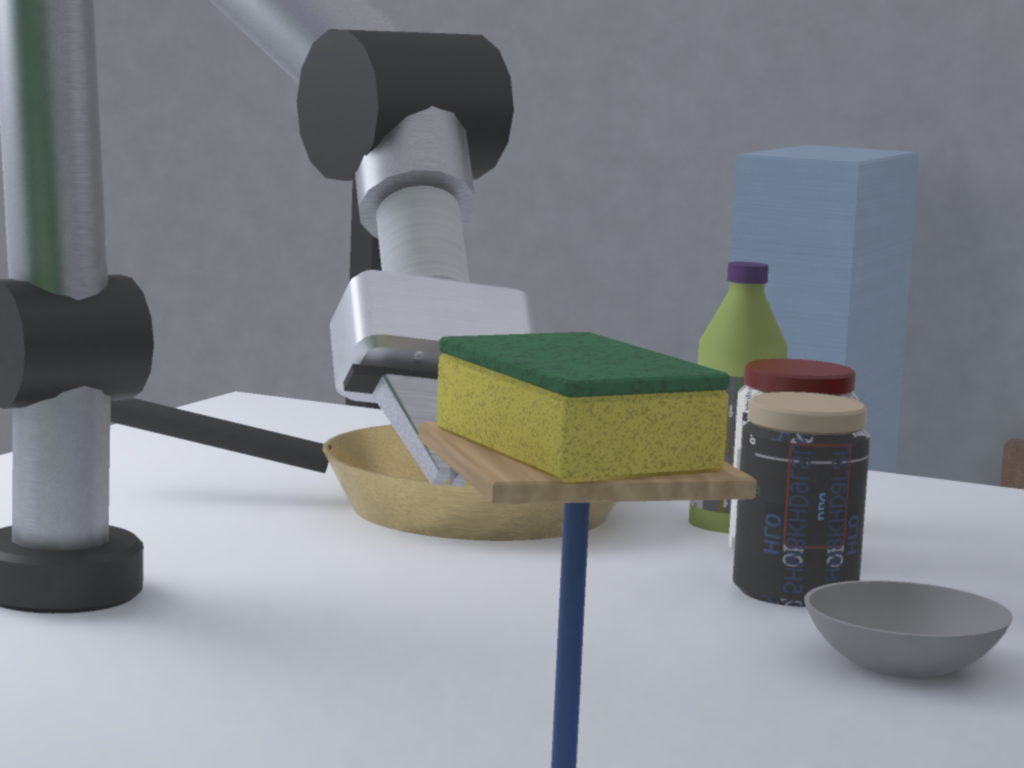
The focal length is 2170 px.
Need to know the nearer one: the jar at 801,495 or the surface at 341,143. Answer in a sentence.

Between the jar at 801,495 and the surface at 341,143, the one more in the foreground is the surface at 341,143.

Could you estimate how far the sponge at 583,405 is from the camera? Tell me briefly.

The depth of the sponge at 583,405 is 76 cm.

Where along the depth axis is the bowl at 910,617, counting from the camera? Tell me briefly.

The bowl at 910,617 sits 133 cm from the camera.

